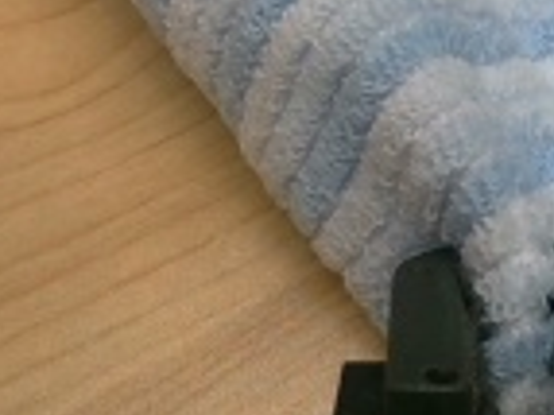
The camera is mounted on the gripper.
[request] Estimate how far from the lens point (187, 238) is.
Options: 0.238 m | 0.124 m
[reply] 0.124 m
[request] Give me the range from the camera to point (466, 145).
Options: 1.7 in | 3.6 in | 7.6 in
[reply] 3.6 in
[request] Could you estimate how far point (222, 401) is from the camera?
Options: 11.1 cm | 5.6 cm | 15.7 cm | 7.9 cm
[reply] 11.1 cm
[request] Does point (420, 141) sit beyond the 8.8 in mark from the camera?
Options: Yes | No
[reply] No
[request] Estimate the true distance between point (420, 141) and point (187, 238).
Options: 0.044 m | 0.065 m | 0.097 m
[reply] 0.044 m
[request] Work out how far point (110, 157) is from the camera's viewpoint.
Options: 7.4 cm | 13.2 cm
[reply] 13.2 cm
